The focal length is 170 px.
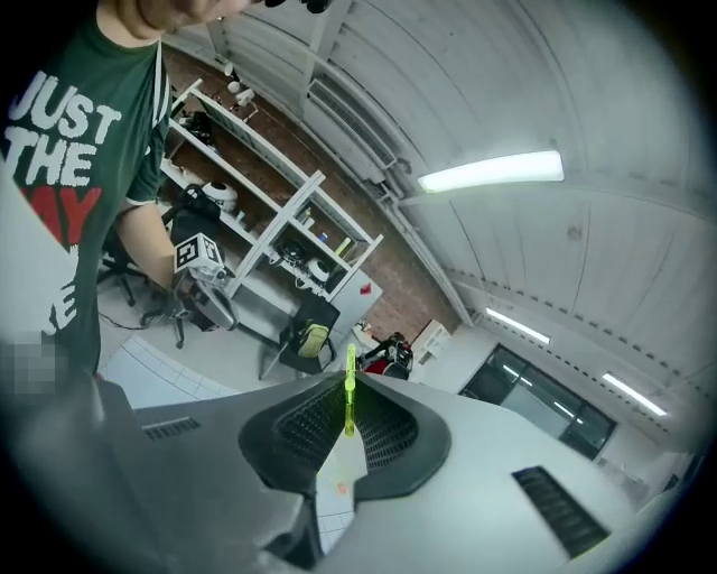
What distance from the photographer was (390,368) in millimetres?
1686

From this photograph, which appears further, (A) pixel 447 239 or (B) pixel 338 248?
(A) pixel 447 239

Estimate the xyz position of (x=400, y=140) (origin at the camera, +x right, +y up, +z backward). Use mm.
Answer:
(442, 1434, -1323)

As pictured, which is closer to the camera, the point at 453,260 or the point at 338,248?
the point at 338,248

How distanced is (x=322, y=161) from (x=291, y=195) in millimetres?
659

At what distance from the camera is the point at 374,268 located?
2899mm

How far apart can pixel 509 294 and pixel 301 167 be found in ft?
12.127

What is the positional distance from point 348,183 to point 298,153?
847 millimetres

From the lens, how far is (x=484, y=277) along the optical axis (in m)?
2.577

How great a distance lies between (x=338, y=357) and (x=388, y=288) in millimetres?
1510

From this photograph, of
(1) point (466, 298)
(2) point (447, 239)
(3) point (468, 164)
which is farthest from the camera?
(1) point (466, 298)

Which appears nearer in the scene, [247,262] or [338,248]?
[247,262]

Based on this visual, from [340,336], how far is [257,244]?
5.318 feet

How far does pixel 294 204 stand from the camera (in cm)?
156.6

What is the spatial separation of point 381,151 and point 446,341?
162.98 inches

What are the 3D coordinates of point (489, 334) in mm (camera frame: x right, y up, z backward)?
(3478, -1249, -3642)

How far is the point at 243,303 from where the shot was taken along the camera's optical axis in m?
2.018

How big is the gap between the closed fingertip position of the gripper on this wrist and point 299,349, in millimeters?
1661

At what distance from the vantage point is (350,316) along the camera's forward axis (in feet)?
7.629

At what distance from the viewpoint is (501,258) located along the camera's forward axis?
1906 millimetres

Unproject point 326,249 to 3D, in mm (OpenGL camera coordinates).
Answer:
(-324, 417, -1847)

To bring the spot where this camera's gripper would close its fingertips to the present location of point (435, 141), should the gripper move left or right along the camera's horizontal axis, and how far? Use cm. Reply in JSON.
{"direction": "right", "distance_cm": 80.4}

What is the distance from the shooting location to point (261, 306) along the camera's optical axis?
89.39 inches

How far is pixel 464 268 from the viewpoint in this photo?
2.899 meters

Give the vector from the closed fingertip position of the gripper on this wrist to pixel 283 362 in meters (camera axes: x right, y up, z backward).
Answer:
(-0.637, -0.631, -1.275)

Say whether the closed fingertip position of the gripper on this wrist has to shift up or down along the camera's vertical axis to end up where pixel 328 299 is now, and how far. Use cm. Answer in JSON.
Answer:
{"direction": "down", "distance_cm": 10.9}

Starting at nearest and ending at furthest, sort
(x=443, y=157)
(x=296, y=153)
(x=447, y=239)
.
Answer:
(x=443, y=157) → (x=296, y=153) → (x=447, y=239)
